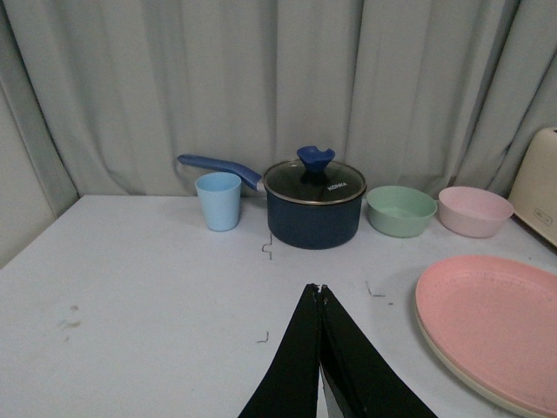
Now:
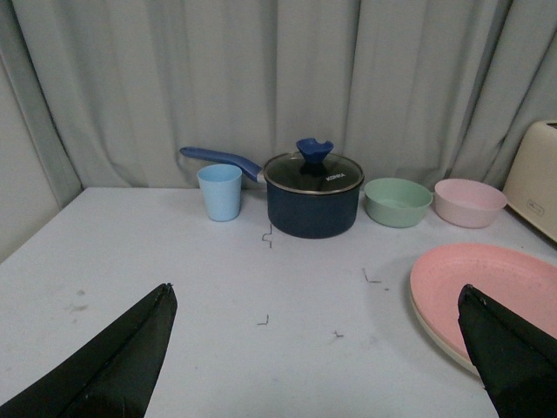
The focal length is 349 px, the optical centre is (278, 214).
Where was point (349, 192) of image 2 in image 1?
[351, 201]
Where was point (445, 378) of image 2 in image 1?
[453, 401]
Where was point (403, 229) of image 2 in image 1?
[406, 239]
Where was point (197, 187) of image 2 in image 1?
[196, 195]
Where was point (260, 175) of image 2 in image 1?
[260, 184]
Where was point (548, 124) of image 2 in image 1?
[555, 131]
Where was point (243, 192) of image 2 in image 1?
[242, 200]
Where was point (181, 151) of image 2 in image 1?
[179, 158]
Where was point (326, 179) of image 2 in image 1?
[328, 189]
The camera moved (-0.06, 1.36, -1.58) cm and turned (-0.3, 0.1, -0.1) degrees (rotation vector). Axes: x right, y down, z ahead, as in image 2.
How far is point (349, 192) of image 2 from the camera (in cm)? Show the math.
In image 1: (351, 201)
Lens distortion: small
With the camera's turn undone = (351, 201) rotated by (0.3, -0.1, 0.1) degrees = (350, 199)
Shift in y = 199 - 192 = 7 px, too small to triangulate
Estimated depth ~ 54.2 cm
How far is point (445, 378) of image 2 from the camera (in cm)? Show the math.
In image 1: (453, 401)
Lens distortion: small
With the camera's turn undone = (453, 401) rotated by (0.3, -0.1, 0.1) degrees = (451, 399)
Shift in y = 399 - 378 = 21 px
Pixels from centre = 399 - 214 = 185 px
Depth = (focal length * move down - pixels from centre * move ahead) / shift = (349 * 1.36 - 185 * (-1.58)) / 21 = (474.64 - (-292.3)) / 21 = 766.94 / 21 = 36.5 cm
